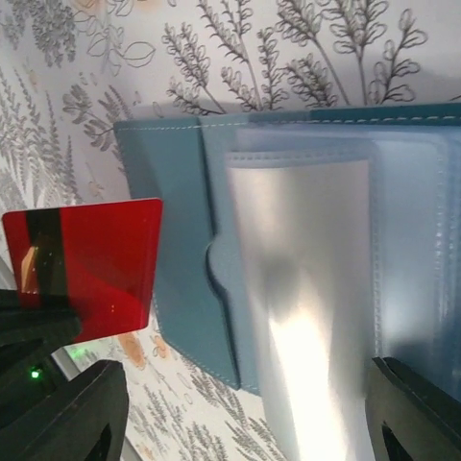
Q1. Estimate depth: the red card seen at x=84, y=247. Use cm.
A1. Looks like 15.6 centimetres.

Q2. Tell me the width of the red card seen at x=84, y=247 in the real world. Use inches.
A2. Around 2.1 inches, I'd say.

